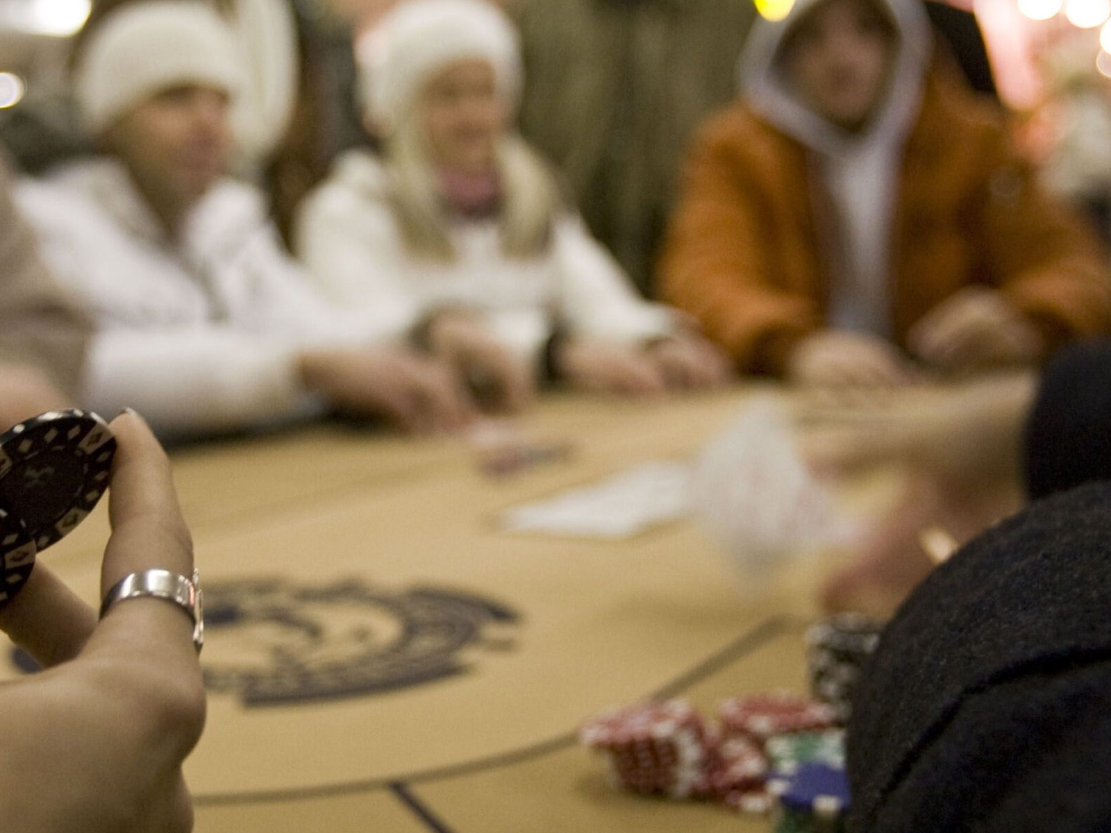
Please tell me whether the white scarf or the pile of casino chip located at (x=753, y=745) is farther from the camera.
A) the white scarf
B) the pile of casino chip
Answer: A
